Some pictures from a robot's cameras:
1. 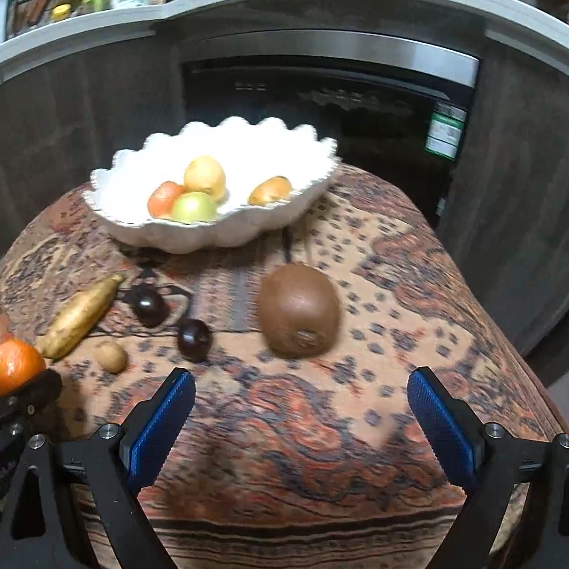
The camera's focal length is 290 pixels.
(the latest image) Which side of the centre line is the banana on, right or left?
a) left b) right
a
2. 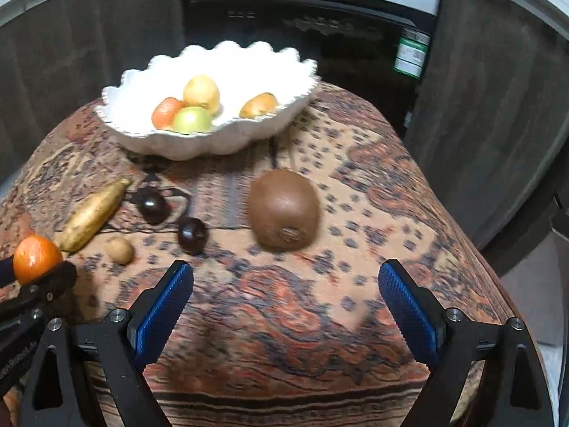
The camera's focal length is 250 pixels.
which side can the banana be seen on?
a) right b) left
b
